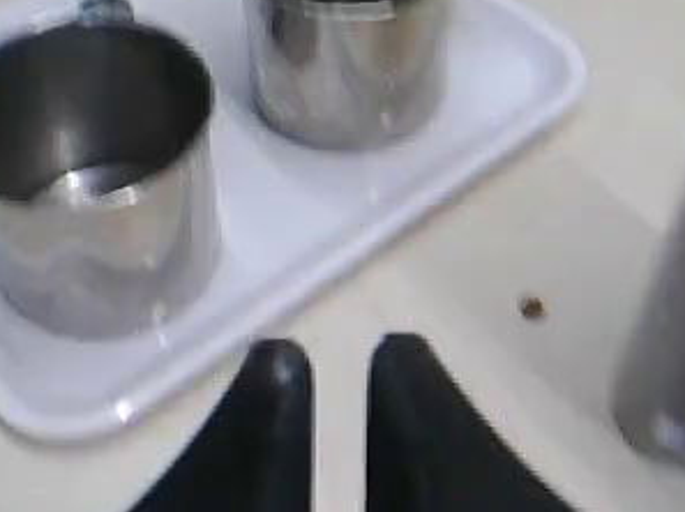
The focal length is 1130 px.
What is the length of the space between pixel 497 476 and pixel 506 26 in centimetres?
42.9

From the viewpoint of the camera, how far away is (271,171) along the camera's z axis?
442mm

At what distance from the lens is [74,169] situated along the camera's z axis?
0.423 m

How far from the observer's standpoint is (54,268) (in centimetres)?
36.2

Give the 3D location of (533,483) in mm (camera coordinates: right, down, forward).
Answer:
(14, 17, 88)

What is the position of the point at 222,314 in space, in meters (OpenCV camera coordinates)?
(-0.042, 0.021, 0.402)

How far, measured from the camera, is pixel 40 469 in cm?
36.7

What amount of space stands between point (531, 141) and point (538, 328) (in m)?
0.090

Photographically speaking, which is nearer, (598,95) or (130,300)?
(130,300)

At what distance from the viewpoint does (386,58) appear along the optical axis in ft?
1.349

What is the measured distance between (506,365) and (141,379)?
12.2cm

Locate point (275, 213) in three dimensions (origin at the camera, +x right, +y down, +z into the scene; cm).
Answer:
(-2.5, -1.6, 42.9)

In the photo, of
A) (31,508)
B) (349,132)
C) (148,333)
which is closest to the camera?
(31,508)

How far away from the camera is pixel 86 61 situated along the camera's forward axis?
1.285 ft

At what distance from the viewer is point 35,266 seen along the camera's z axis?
0.363m

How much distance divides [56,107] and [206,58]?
0.097 meters

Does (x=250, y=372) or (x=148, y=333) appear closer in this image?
(x=250, y=372)

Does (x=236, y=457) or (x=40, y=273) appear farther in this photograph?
(x=40, y=273)

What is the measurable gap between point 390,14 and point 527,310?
11.4 centimetres

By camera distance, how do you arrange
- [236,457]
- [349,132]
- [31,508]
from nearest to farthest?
1. [236,457]
2. [31,508]
3. [349,132]

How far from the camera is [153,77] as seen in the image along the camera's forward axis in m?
0.390

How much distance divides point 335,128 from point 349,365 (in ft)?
0.325

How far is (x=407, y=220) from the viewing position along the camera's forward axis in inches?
16.68
